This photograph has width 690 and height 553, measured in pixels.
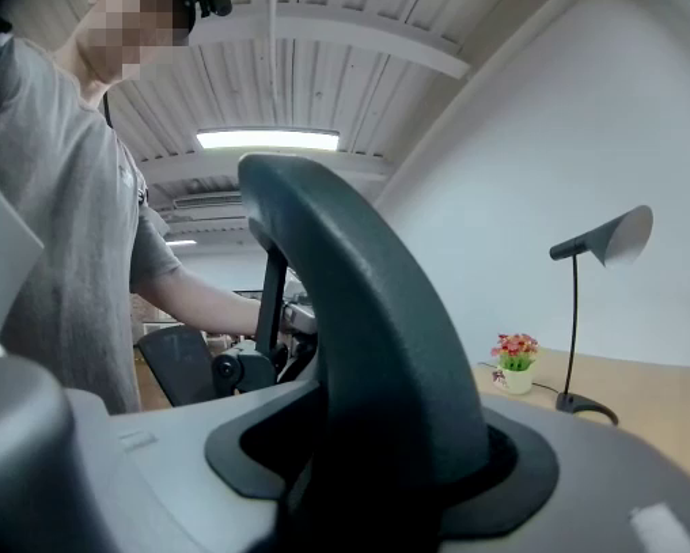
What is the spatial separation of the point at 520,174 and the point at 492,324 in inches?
37.75

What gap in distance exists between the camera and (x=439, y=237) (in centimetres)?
168.3

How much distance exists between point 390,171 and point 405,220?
0.683m

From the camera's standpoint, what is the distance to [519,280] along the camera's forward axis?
92.3 centimetres

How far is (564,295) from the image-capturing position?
0.652 metres

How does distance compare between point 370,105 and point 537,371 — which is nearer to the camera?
point 537,371

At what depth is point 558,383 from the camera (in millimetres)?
397

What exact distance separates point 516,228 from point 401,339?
4.370 feet

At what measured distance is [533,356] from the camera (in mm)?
439

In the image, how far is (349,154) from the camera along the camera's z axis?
2408 mm

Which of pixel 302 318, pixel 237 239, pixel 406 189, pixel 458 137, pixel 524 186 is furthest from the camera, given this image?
pixel 237 239

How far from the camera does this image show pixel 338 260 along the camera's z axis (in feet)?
0.225

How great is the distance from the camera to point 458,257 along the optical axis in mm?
1453

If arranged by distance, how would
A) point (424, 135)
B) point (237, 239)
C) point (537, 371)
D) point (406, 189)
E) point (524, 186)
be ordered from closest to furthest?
point (537, 371)
point (524, 186)
point (424, 135)
point (406, 189)
point (237, 239)

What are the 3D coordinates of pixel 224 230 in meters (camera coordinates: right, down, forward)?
(-2.991, -1.146, 4.825)

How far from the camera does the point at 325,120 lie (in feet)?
6.159

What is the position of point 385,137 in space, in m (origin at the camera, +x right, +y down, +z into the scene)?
(0.418, -1.628, 2.127)

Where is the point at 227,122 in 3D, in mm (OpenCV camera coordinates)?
(-1263, -1575, 1765)

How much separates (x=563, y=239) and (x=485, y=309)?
0.676m

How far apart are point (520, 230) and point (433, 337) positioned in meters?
1.310

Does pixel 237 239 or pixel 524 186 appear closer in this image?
pixel 524 186

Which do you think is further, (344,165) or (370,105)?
(344,165)

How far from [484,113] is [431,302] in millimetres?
1746
